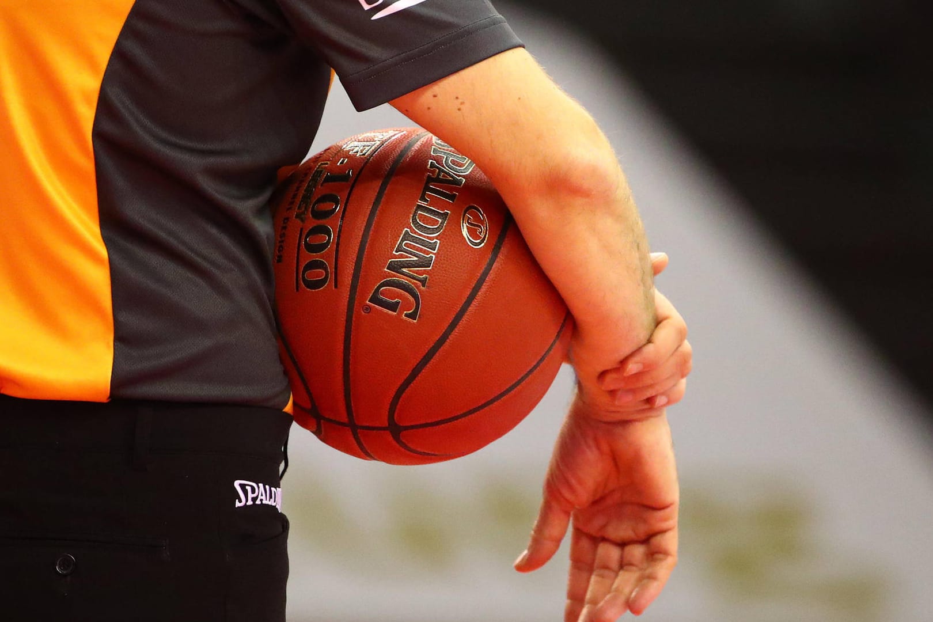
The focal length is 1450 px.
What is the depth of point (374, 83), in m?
0.927
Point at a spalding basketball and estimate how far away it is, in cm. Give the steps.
Position in the image: (408, 302)
Opposite edges: (346, 140), (466, 453)
Span in the image = √((466 - 346)² + (453 - 140)²) = 335 px
Actual span ≈ 24.0 cm
Depth = focal length · actual span / span in the image = 1450 · 24.0 / 335 = 103.9 cm
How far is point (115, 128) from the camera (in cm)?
91.0
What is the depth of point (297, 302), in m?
1.031
